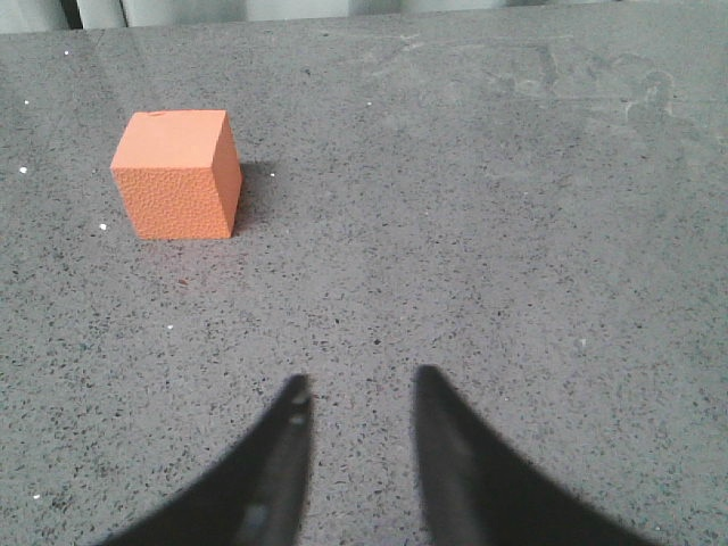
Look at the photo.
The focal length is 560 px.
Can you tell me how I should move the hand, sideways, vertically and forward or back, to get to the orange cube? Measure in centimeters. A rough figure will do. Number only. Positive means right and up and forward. [-11, 1, 23]
